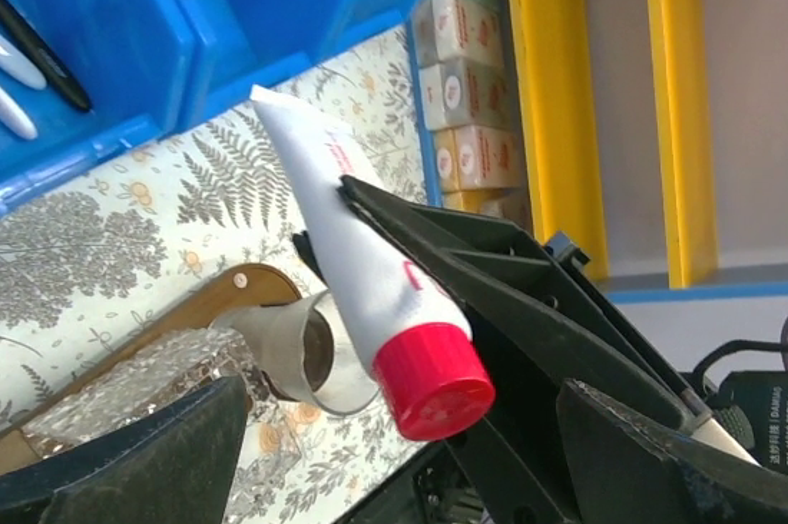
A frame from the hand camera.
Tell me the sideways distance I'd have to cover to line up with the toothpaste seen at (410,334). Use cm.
Right by 0.2cm.

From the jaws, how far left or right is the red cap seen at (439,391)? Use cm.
Right by 0.9cm.

